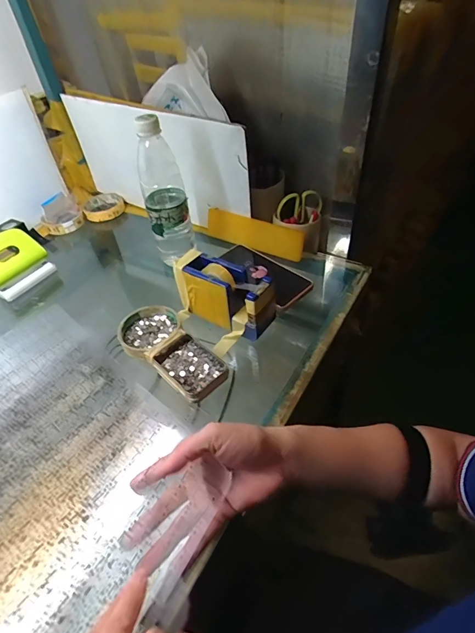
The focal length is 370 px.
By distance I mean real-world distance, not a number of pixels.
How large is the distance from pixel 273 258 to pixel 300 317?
163mm

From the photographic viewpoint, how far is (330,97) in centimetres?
51.3

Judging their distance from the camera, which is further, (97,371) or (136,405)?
(97,371)

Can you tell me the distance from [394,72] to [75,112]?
585mm

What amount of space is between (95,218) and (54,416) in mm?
485

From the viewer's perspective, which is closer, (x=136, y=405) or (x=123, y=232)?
(x=136, y=405)

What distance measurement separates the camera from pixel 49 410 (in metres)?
0.44

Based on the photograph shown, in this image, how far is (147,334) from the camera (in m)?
0.51

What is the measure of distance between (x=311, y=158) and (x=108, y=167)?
1.433 ft

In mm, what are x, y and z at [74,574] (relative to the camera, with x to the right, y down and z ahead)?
(-141, 223, 317)

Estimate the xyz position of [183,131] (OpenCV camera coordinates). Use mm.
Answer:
(-87, -298, 592)

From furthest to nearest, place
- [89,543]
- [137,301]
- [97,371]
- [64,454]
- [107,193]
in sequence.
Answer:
1. [137,301]
2. [107,193]
3. [97,371]
4. [64,454]
5. [89,543]

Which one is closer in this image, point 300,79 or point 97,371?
point 97,371

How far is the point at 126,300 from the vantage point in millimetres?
1049

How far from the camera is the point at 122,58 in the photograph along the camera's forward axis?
80.2 centimetres

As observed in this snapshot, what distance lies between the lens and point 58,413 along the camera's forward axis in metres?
0.44

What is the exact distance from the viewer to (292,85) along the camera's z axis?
57.7 cm

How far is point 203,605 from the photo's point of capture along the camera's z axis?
0.42m

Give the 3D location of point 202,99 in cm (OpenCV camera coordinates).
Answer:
(-6.0, -37.2, 62.8)

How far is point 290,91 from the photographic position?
0.59m

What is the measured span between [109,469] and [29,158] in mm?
684

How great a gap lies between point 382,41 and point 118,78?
671mm

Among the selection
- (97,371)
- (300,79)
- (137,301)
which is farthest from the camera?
(137,301)
